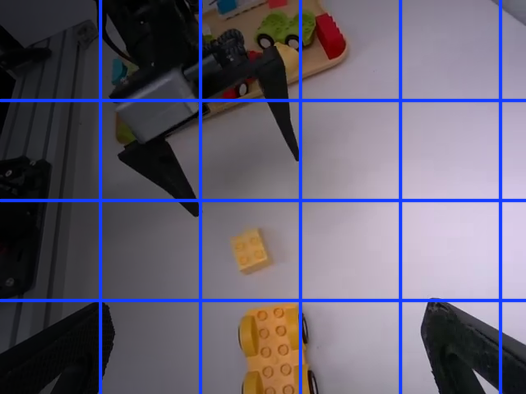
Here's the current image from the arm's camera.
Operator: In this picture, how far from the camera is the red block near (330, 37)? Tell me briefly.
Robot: Approximately 44.4 cm.
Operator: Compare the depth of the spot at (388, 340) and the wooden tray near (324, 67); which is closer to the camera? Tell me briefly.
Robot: The spot at (388, 340), by the look of it.
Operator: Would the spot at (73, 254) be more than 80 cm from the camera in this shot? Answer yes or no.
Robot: No
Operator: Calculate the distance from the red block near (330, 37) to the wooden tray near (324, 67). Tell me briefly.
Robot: roughly 4.0 cm
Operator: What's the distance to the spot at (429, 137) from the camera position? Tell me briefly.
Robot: Roughly 36.6 cm.
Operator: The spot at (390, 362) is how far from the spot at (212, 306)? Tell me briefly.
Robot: 17.7 cm
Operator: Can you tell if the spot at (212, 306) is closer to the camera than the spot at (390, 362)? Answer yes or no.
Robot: No
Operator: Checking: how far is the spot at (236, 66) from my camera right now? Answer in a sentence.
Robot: It's roughly 22.1 cm from the lens.
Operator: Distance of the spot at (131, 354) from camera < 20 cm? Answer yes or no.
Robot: No
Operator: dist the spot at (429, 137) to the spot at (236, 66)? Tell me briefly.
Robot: 25.5 cm
